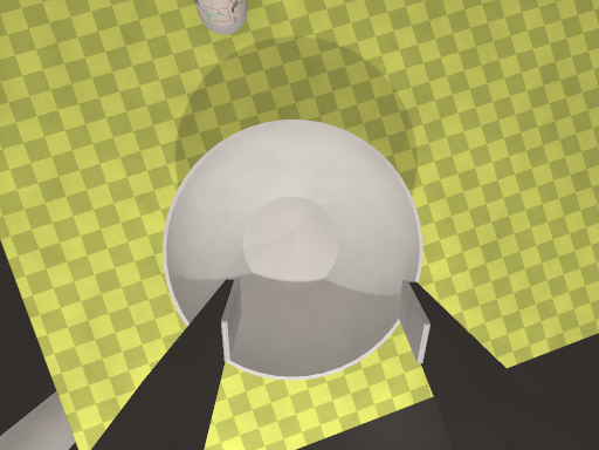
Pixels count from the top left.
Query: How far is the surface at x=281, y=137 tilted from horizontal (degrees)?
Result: 64
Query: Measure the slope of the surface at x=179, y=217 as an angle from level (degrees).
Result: 73
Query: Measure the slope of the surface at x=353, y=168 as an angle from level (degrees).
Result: 55
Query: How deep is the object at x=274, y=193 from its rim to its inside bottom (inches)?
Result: 2.6
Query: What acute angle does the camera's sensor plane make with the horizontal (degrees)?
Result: 5
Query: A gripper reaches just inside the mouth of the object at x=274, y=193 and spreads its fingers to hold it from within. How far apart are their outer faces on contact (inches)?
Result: 7.5
